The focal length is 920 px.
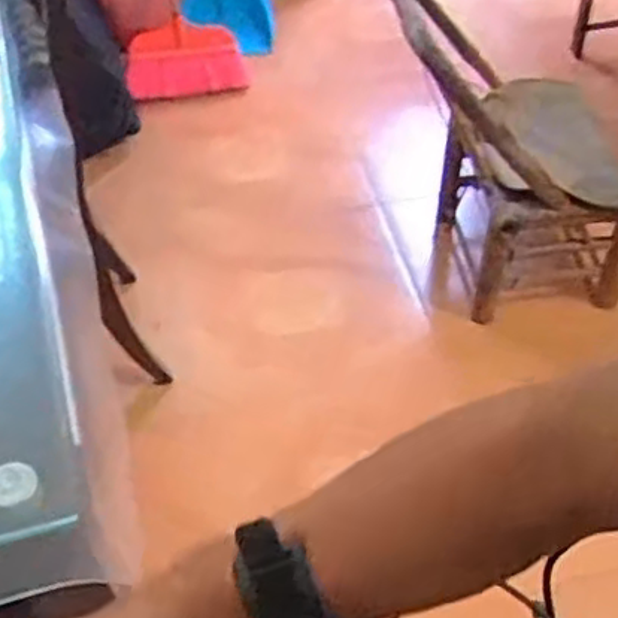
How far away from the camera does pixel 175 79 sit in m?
2.41

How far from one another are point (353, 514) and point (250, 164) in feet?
6.39

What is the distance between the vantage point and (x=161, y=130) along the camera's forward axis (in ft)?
7.44

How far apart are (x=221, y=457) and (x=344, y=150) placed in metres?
0.98

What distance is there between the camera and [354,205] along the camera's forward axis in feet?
7.40

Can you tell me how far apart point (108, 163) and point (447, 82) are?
0.91 meters

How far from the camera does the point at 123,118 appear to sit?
2.21 m

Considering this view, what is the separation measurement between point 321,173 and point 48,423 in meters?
1.59

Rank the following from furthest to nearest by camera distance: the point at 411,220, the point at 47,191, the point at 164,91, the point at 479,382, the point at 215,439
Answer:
the point at 164,91 → the point at 411,220 → the point at 479,382 → the point at 215,439 → the point at 47,191

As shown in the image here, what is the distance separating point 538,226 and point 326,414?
560 mm

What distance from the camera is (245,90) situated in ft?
8.23

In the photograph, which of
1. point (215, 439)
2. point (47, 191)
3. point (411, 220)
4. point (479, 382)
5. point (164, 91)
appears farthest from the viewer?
point (164, 91)

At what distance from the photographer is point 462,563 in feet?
1.51

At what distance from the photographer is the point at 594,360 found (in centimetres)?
207.7

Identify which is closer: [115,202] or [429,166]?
[115,202]

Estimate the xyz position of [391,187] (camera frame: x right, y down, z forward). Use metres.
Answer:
(0.204, -0.296, 2.267)

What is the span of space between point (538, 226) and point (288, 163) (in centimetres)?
78.1

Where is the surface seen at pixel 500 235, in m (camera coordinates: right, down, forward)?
(0.375, -0.144, 1.793)

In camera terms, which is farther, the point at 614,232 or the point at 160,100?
the point at 160,100

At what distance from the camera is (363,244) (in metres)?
2.08

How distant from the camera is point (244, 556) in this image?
17.86 inches

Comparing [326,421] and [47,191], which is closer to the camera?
[47,191]

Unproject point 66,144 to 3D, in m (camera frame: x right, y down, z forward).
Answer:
(-0.305, -0.207, 1.191)
